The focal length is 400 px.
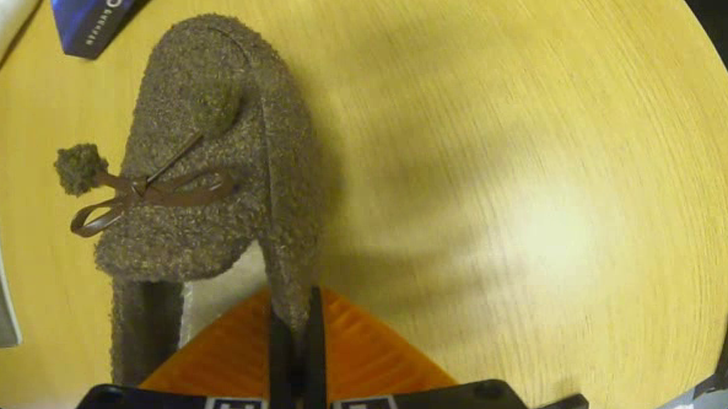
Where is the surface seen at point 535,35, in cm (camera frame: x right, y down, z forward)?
(11.4, -11.5, 21.8)

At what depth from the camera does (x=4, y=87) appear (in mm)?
336

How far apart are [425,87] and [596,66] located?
4.48 inches

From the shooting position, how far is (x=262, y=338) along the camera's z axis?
0.114 m

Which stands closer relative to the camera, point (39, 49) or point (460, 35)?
point (460, 35)

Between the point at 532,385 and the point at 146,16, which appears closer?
the point at 532,385

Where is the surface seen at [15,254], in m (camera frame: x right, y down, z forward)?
(-0.368, 0.087, 0.316)

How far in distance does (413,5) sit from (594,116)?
144 millimetres

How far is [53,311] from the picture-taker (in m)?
0.299

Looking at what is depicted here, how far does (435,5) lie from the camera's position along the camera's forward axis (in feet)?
0.763

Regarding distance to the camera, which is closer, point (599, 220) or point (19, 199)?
point (599, 220)

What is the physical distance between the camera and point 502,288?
220 millimetres

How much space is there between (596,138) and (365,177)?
143 millimetres

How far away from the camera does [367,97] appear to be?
24.0 centimetres

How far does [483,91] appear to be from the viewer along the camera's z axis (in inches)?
8.86

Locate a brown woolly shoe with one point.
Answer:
(222, 166)

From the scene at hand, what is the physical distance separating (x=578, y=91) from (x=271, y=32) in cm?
21.4

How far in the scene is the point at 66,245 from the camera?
0.295 m
